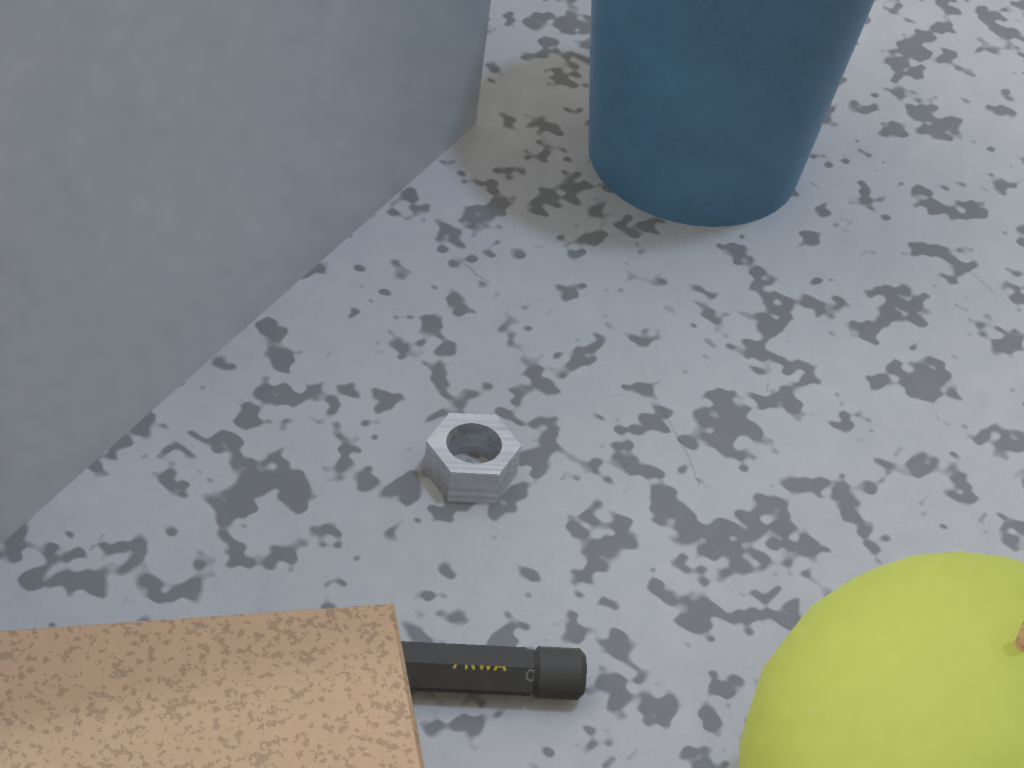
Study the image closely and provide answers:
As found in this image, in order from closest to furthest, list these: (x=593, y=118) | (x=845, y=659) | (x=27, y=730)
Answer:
(x=27, y=730) → (x=845, y=659) → (x=593, y=118)

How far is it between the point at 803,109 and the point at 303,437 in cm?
13.1

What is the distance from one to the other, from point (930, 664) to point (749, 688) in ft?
0.261

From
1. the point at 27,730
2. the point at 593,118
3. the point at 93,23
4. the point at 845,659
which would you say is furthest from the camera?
the point at 593,118

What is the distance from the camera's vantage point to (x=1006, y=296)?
489 mm

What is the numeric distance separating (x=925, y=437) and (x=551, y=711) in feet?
0.361

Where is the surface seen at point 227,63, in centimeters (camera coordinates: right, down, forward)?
(-5.2, -5.8, 39.9)

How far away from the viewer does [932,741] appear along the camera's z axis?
1.045 feet

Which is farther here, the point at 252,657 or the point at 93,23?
the point at 93,23

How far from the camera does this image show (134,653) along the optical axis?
323 mm

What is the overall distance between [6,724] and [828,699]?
0.120m

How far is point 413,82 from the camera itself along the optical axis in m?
0.472

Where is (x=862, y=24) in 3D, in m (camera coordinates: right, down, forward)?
(0.075, -0.077, 0.469)

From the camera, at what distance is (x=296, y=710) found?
319mm

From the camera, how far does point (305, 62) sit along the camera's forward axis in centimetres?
42.5

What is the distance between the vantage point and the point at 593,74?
0.489 metres

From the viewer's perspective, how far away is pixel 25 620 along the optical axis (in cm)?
39.4

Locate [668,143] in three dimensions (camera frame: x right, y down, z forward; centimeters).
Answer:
(3.4, -5.2, 47.8)

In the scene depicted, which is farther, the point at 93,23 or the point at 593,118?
the point at 593,118

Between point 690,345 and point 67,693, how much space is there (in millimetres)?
188

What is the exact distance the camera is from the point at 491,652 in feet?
1.276

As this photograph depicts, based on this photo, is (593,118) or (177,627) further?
(593,118)
